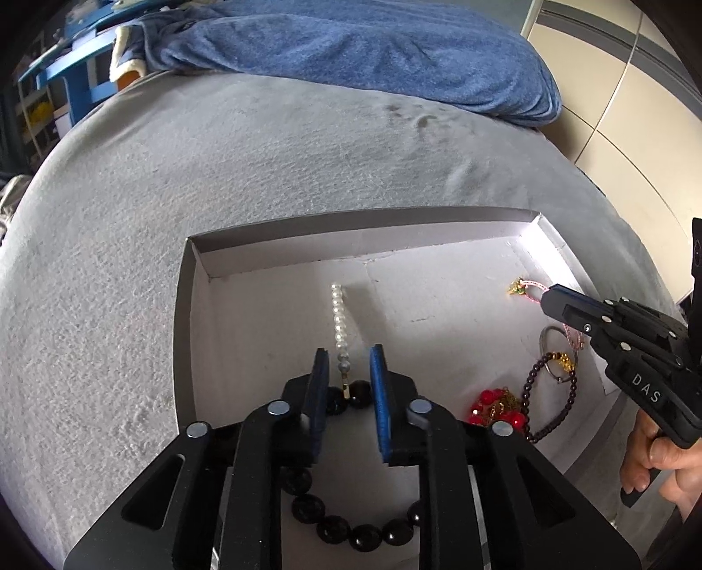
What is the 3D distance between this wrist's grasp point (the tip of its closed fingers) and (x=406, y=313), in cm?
4.9

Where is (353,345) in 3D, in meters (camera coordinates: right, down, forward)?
(0.001, 0.030, 0.143)

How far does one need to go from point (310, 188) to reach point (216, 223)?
0.086 metres

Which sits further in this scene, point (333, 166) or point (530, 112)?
point (530, 112)

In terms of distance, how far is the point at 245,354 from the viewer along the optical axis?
129 mm

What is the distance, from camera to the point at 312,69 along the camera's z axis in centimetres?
49.8

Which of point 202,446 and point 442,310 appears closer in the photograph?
point 202,446

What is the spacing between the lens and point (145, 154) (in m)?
0.219

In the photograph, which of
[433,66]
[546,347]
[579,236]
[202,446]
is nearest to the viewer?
[202,446]

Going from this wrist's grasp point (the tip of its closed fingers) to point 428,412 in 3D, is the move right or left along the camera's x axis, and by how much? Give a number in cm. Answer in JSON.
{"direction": "right", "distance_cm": 2.3}

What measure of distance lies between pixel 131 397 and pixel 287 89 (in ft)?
1.748

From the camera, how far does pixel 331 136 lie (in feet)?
0.923

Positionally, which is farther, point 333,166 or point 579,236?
point 579,236

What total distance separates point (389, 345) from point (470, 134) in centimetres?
46.8

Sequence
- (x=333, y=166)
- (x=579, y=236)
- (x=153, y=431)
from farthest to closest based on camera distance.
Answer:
1. (x=579, y=236)
2. (x=333, y=166)
3. (x=153, y=431)

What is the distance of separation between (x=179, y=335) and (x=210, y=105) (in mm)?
415

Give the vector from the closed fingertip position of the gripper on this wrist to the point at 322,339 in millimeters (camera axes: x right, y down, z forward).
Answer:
(-15, -9, 11)

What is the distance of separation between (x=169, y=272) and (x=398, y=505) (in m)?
0.188

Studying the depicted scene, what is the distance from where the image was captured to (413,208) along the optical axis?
0.163 metres

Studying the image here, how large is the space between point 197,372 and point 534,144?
855 millimetres

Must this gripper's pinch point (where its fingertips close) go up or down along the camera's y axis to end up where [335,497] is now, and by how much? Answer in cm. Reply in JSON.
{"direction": "down", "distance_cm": 5.9}

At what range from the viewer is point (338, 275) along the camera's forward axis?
16.7cm

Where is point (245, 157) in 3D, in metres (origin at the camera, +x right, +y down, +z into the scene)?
(-0.105, -0.132, 0.233)

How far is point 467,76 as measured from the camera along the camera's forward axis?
1.755 feet

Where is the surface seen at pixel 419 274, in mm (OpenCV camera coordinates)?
(46, -11, 179)

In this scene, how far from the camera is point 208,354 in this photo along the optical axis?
0.388 ft

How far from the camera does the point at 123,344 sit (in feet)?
0.372
